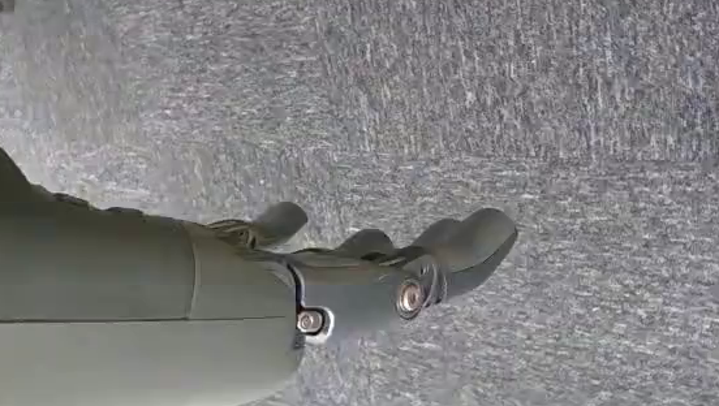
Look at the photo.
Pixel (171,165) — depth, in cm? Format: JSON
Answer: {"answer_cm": 107}
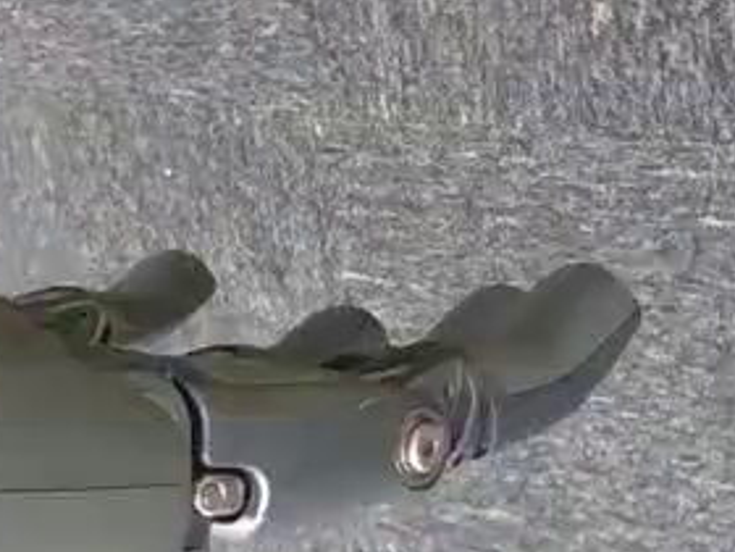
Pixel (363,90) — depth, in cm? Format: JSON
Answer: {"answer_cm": 77}
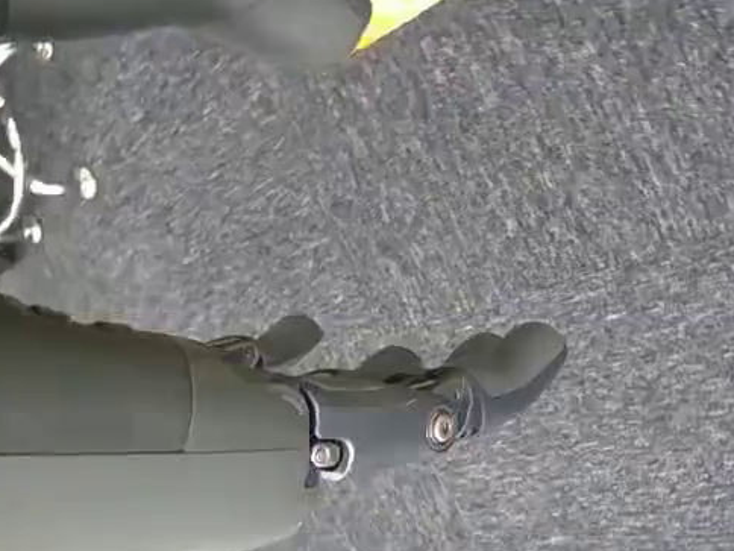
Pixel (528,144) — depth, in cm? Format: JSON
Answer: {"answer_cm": 63}
